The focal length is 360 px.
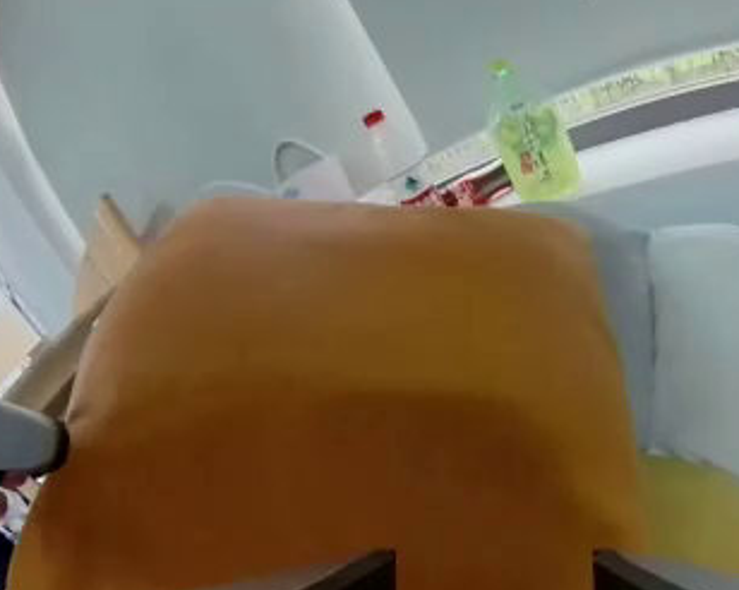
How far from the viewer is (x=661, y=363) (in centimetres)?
27.0

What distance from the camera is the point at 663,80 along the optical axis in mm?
447

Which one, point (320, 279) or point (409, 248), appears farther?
point (409, 248)

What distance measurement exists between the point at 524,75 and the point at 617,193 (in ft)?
0.972

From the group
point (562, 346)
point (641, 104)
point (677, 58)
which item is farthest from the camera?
point (641, 104)

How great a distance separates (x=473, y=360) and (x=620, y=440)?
9.0cm

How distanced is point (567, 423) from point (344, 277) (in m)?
0.131

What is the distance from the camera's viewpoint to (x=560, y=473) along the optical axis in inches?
5.09

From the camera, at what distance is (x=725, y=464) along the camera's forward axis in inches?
6.66

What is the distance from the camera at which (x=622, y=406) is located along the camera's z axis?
15.9 centimetres

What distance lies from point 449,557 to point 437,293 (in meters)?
0.127

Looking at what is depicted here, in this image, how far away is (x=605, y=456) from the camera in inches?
5.33

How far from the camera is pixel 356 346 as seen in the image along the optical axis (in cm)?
17.0

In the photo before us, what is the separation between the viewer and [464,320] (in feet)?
0.590

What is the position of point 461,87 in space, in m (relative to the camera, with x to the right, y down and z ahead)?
(0.142, -0.378, 0.616)

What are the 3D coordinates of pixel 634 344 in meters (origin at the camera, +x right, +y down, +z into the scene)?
(0.263, 0.042, 0.295)

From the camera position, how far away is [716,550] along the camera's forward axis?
0.427 ft

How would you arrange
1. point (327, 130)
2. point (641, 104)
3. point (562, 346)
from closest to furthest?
1. point (562, 346)
2. point (641, 104)
3. point (327, 130)

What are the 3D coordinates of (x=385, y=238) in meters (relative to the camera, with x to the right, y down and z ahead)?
(0.008, -0.031, 0.208)

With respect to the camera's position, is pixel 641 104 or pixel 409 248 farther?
pixel 641 104

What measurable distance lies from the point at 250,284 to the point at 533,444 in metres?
0.146

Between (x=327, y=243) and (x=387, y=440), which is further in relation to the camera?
(x=327, y=243)

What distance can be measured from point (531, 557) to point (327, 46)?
0.967m
